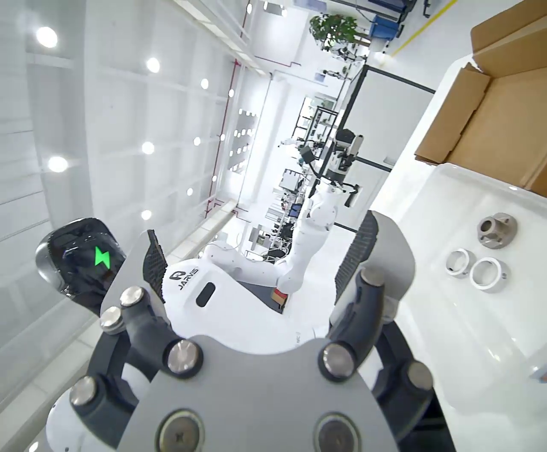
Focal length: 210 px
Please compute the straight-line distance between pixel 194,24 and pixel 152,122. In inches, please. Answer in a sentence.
The direct distance between pixel 194,24 and pixel 152,122 works out to 95.0 in.
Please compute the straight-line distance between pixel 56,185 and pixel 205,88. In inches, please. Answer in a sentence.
The direct distance between pixel 56,185 and pixel 205,88 works out to 160.8 in.
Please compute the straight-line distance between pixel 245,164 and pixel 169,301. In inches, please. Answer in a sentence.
The direct distance between pixel 245,164 and pixel 169,301 works out to 275.2 in.
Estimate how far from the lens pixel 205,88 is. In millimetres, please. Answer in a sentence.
In camera coordinates, pixel 205,88 has a depth of 5462 mm.
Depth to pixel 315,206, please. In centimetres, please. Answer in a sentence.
Seen from the camera, pixel 315,206 lies at a depth of 62.3 cm.
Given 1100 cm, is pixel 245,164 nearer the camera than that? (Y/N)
Y
